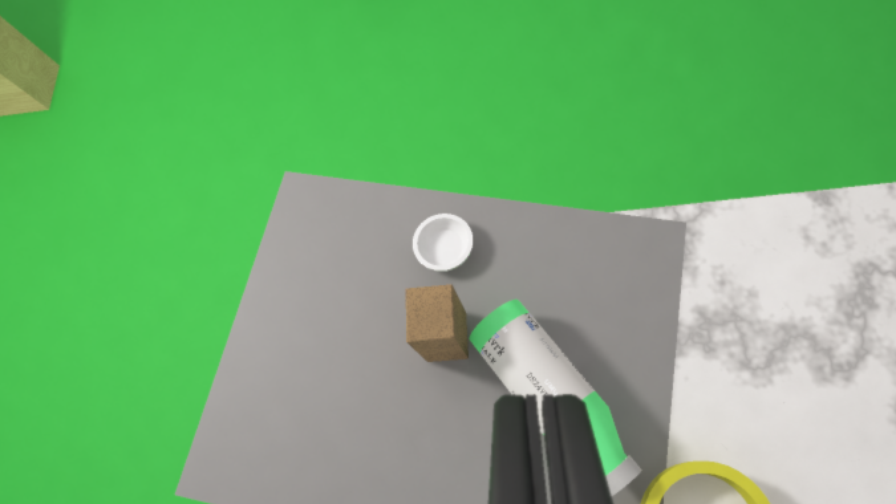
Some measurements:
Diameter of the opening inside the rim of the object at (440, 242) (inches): 1.8 inches
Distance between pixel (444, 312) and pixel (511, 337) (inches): 2.3 inches
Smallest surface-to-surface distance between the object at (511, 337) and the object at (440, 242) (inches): 2.4 inches
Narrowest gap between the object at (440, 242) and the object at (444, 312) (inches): 1.4 inches
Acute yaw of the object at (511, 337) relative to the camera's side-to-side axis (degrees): 54°
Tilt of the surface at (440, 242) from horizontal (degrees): 0°
